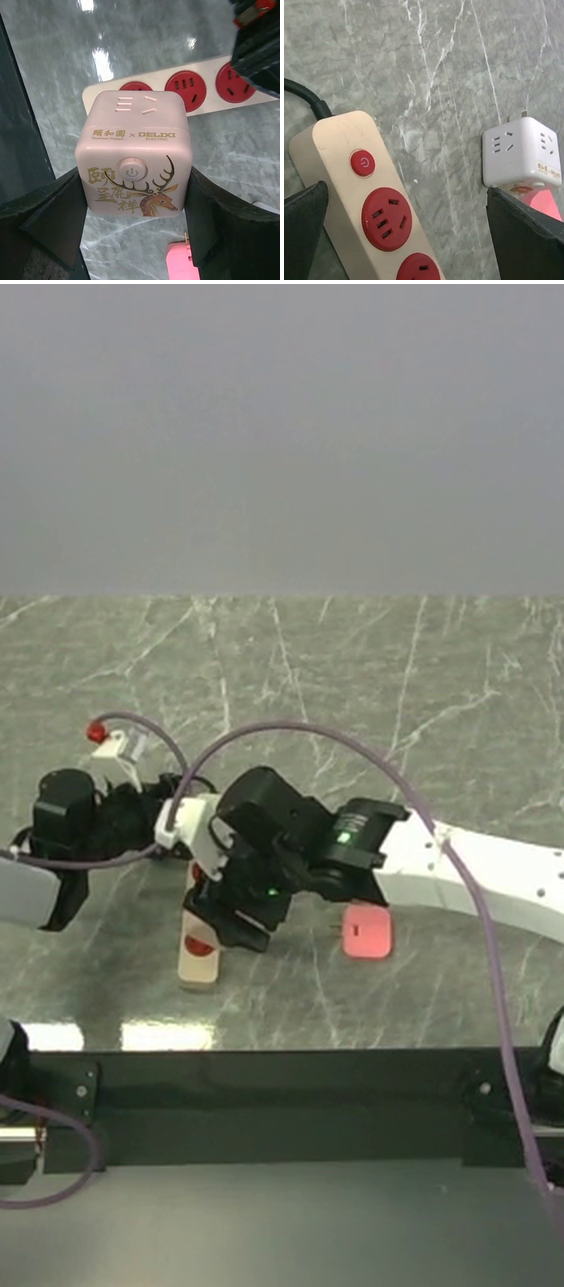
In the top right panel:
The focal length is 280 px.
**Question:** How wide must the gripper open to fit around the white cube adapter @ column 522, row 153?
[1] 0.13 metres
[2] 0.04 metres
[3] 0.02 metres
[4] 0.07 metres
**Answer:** 4

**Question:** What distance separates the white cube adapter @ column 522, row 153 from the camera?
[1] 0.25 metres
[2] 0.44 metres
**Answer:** 1

